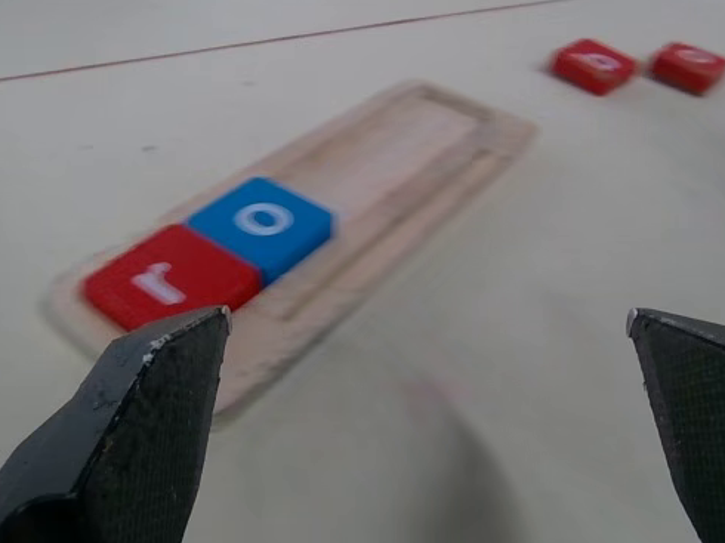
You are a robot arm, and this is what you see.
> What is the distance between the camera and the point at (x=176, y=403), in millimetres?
roughly 78 mm
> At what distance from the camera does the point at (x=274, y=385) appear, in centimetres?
roughly 13 cm
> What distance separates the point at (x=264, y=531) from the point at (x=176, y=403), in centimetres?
roughly 4 cm
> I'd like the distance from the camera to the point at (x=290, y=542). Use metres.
roughly 0.10 m
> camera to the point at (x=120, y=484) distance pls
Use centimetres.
roughly 6 cm
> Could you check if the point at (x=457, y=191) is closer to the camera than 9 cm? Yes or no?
no
